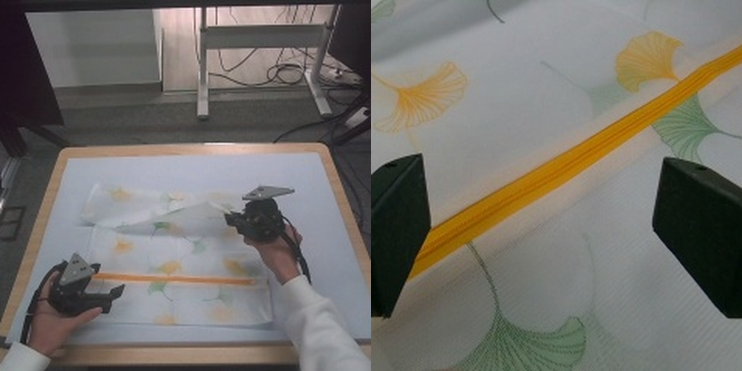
1. Work out how far the surface at (402, 30) is from the zip at (578, 158). Roughly is fine.
0.13m
2. Say the depth of the surface at (438, 313). Roughly is fine.
0.11m
3. which one is more distant the surface at (445, 93) or the surface at (591, 347)
the surface at (445, 93)
4. Tell me the distance from the camera to the zip at (578, 158). Roughly is fine.
0.16m
5. Which one's nearer, the surface at (469, 311) or the surface at (432, 62)?
the surface at (469, 311)
